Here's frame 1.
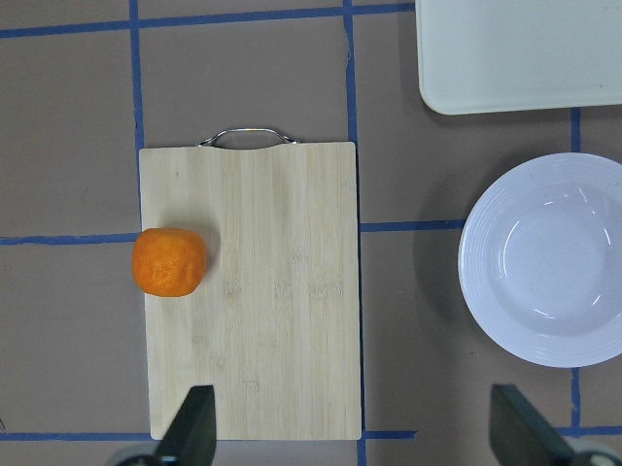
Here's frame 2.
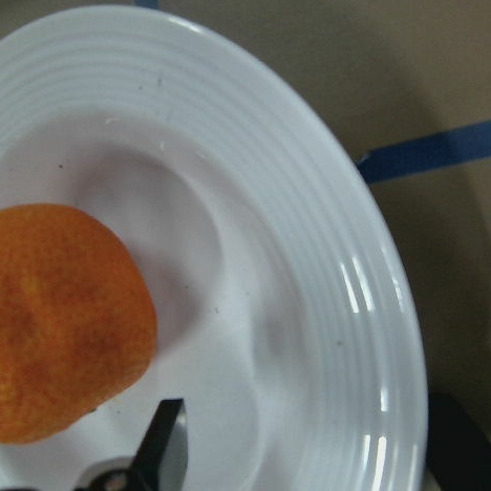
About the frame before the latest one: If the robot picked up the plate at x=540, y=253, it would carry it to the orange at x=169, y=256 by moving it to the left in the frame.
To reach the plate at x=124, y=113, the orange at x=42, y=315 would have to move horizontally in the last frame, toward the right.
